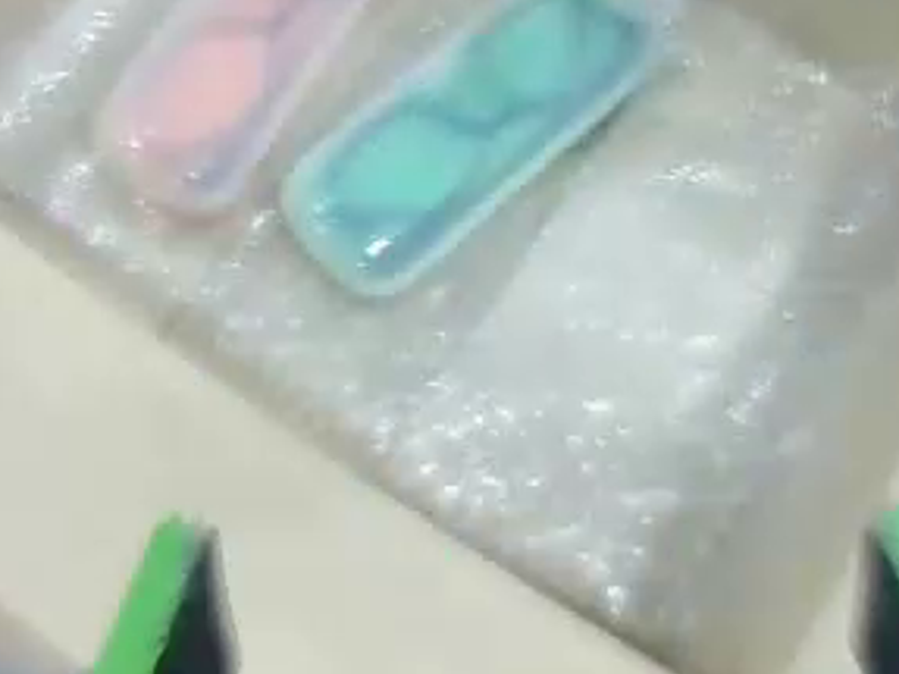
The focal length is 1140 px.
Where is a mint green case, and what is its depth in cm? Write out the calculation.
Position in the image: (427, 161)
Edges: (424, 63), (522, 186)
Apparent size = sqrt((522 - 424)**2 + (186 - 63)**2) = 157 px
Physical size ~ 6.4 cm
Depth = focal length * physical size / apparent size = 1140 * 6.4 / 157 = 46.5 cm
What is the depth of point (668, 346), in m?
0.441
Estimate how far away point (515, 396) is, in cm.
43.0
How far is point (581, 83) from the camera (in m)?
0.456
